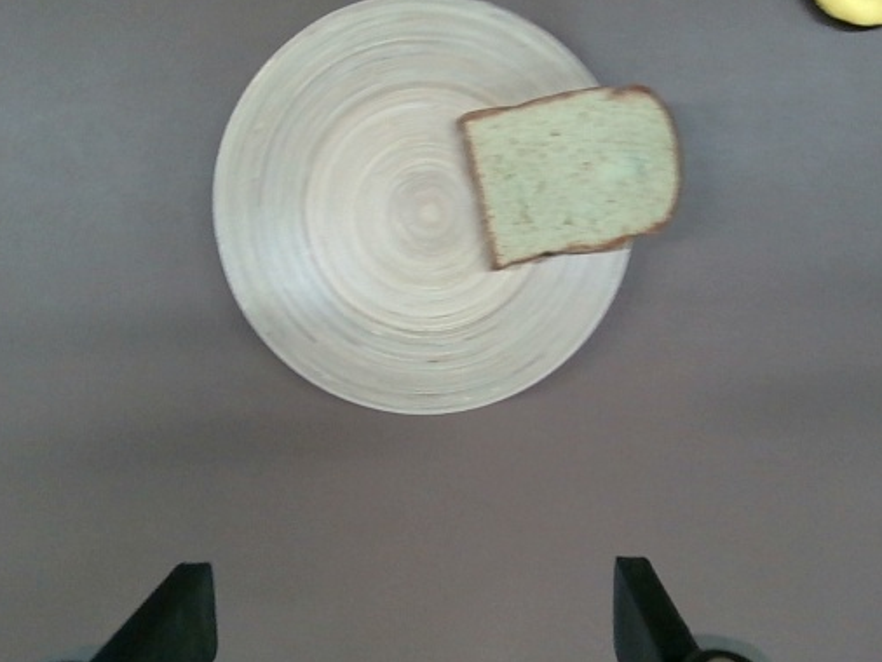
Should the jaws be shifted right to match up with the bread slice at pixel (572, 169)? yep
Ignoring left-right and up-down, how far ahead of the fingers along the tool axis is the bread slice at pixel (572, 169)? 0.321 meters
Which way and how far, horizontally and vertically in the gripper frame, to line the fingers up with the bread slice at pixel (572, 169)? 0.088 meters right / 0.138 meters up
